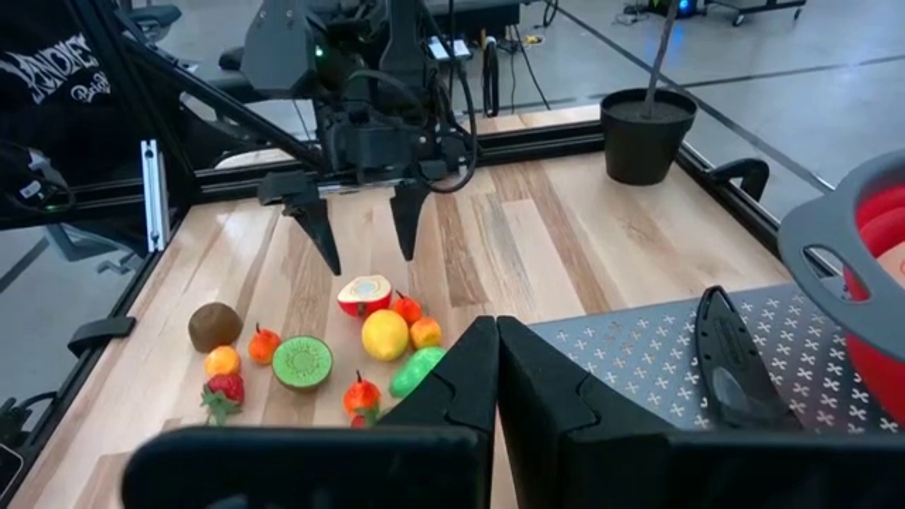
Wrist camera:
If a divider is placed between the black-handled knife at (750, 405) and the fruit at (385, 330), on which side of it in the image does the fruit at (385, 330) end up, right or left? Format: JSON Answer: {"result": "left"}
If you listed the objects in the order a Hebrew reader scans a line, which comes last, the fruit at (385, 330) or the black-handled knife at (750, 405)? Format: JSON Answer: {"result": "the fruit"}
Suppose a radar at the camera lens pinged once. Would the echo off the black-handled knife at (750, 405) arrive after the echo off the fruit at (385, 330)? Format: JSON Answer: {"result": "no"}
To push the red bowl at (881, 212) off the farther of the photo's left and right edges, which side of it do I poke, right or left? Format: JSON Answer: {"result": "right"}
